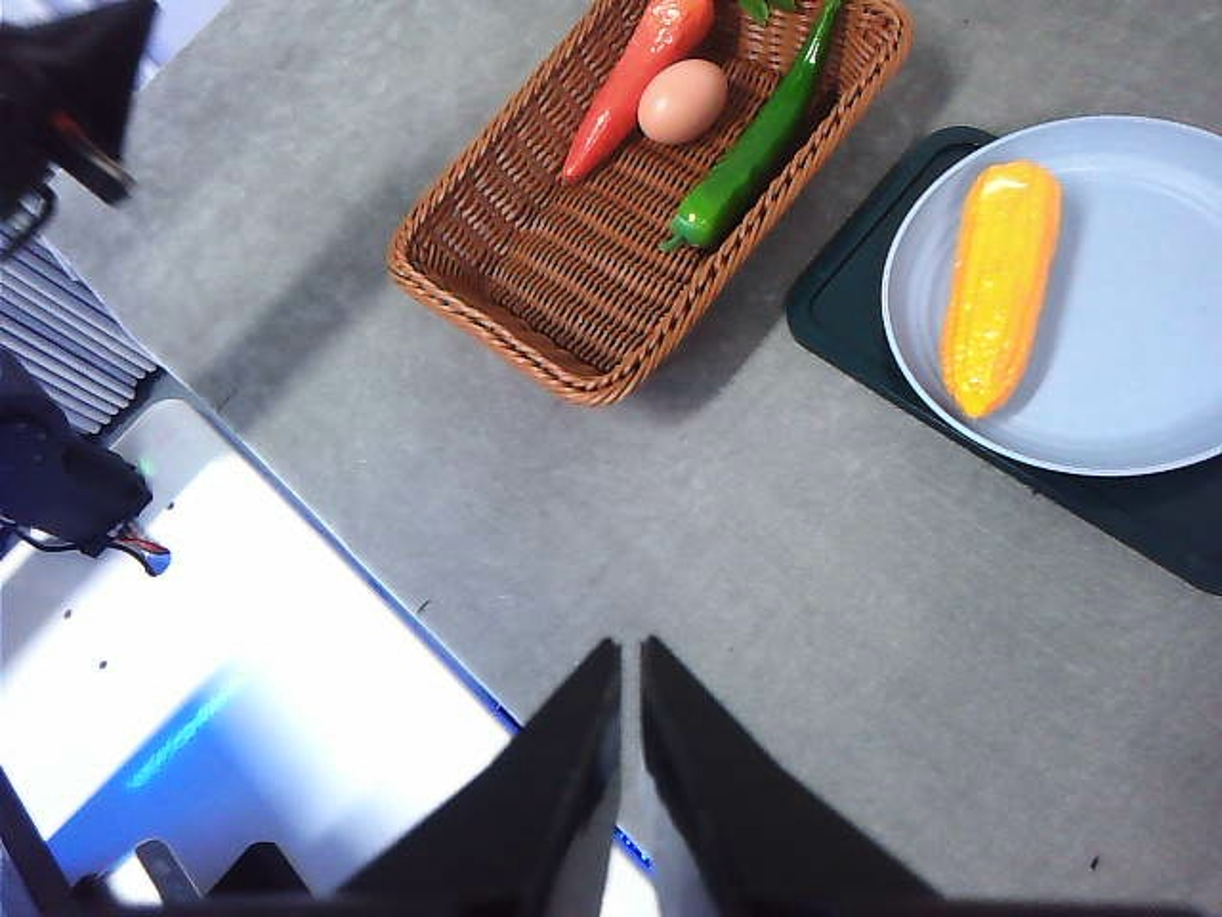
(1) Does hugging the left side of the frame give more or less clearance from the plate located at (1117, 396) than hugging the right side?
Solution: More
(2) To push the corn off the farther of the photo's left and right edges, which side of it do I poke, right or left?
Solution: Right
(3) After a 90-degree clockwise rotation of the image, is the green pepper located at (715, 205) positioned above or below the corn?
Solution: Above
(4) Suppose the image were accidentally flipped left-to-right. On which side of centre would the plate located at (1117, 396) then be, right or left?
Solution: Left
